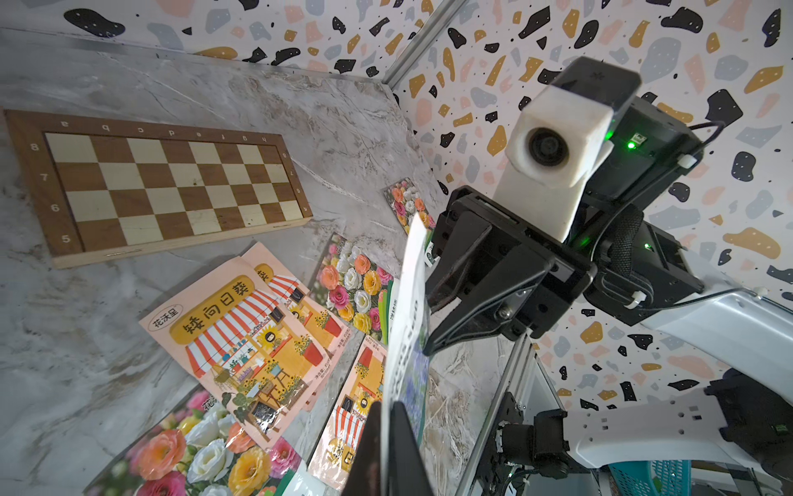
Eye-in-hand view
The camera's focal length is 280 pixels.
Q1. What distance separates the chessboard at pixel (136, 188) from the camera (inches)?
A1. 10.3in.

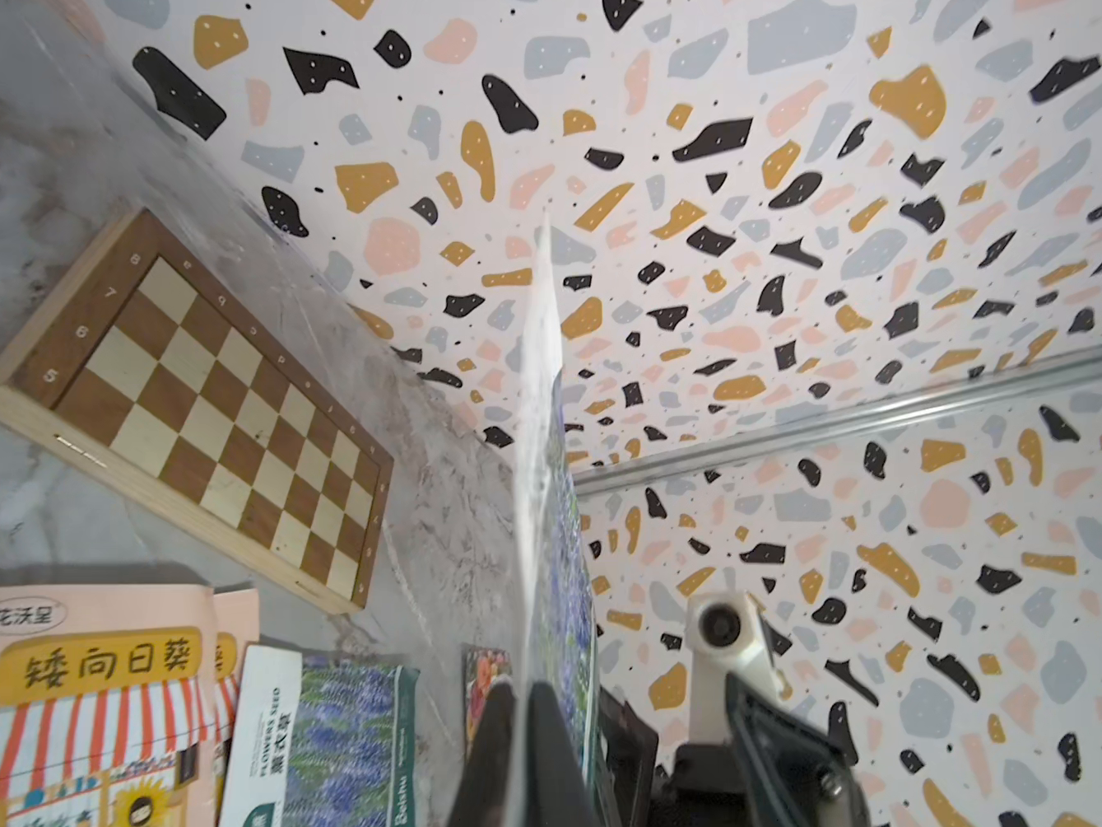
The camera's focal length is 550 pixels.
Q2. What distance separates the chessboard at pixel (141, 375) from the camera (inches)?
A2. 10.8in.

